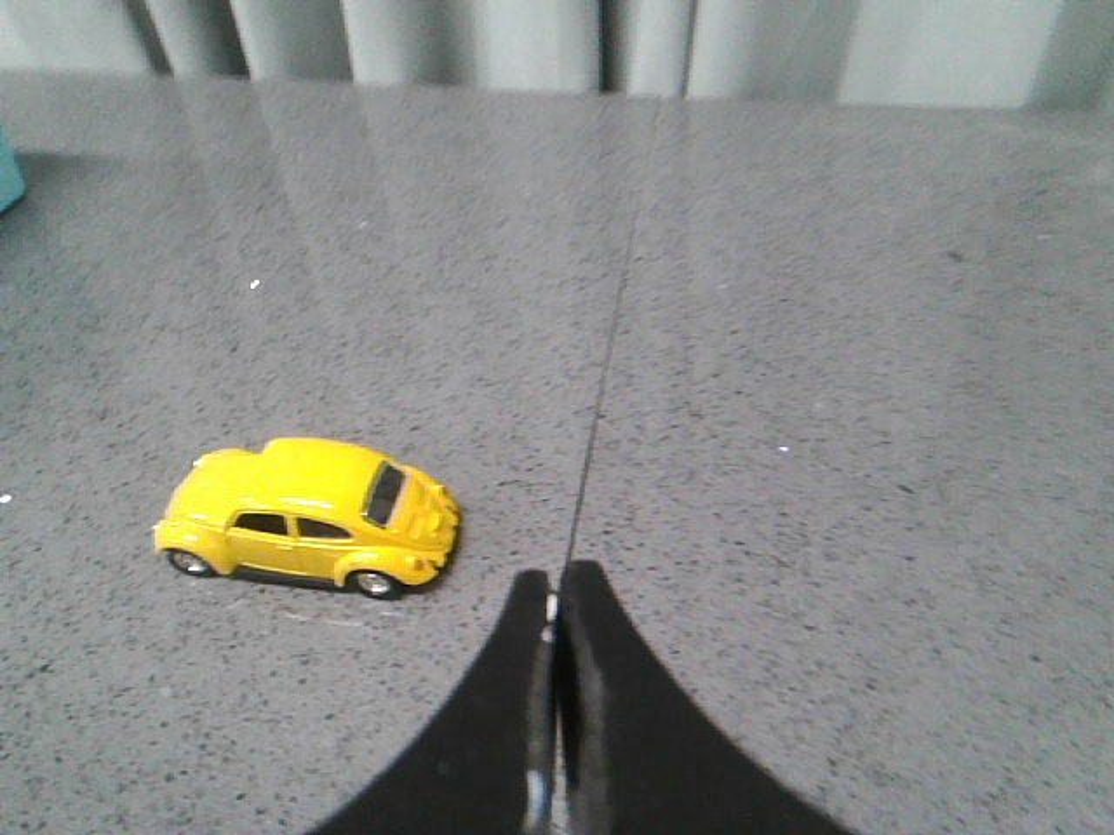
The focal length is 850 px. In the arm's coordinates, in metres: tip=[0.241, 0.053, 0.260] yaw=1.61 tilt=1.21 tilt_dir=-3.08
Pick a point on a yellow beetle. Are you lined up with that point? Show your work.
Yellow beetle: at (307, 508)
Where the gripper would land, going straight down: below the picture
Gap right in the picture ≈ -0.094 m
Gap up in the picture ≈ 0.124 m
Picture right, in the arm's axes = (cos(yaw), sin(yaw)) = (cos(1.61), sin(1.61)) = (-0.039, 0.999)
Picture up, in the arm's axes = (-sin(yaw), cos(yaw)) = (-0.999, -0.039)
Move = gap right × picture right + gap up × picture up = -0.094 × (-0.039, 0.999) + 0.124 × (-0.999, -0.039) = (-0.120, -0.099) m
Goal = tip + move = (0.241, 0.053) + (-0.120, -0.099) = (0.121, -0.046) m
Distance to move = √((-0.120)² + (-0.099)²) = 0.156 m
Lined up (within 0.02 m)? 0.156 ≥ 0.02, so no
